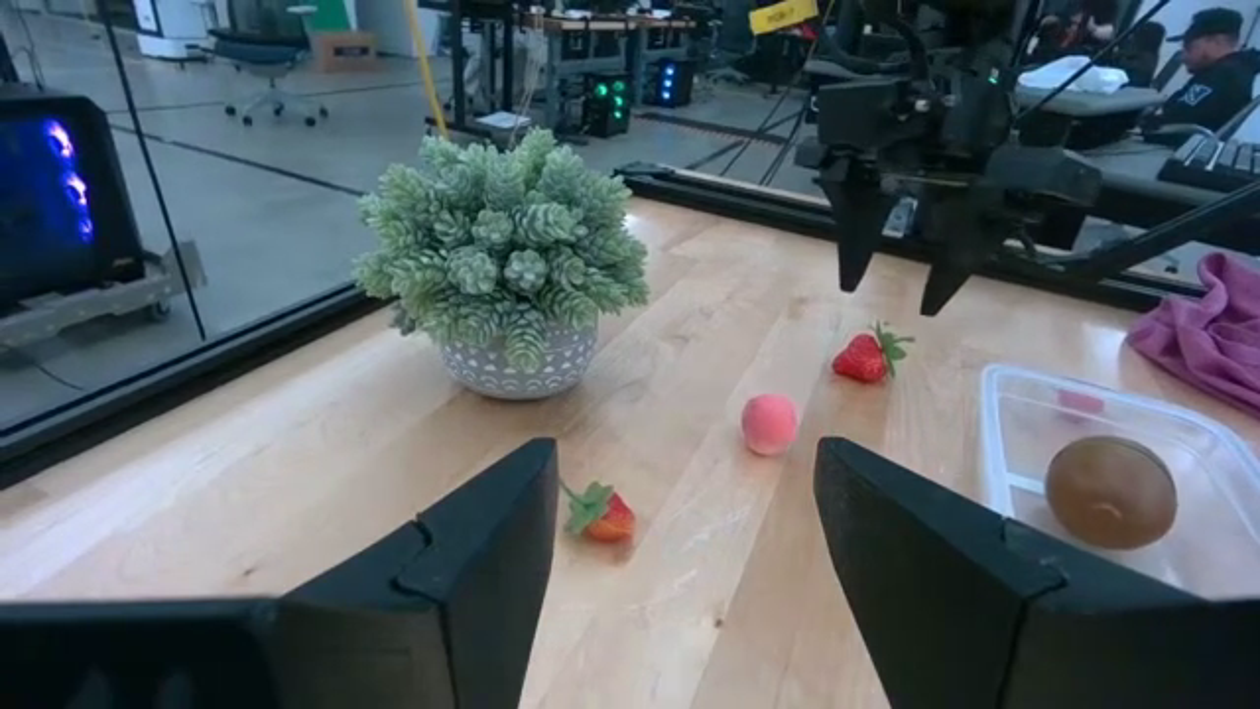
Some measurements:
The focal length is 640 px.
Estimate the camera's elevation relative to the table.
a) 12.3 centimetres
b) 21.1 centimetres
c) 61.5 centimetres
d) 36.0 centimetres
b
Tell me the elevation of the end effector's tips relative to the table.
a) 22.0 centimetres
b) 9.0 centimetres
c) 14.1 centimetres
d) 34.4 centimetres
c
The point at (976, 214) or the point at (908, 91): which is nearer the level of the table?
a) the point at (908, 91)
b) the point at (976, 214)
b
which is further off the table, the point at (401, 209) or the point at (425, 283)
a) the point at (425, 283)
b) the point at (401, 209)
b
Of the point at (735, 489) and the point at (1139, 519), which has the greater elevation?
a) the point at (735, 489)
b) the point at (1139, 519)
b
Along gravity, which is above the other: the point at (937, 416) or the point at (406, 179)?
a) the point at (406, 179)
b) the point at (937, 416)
a
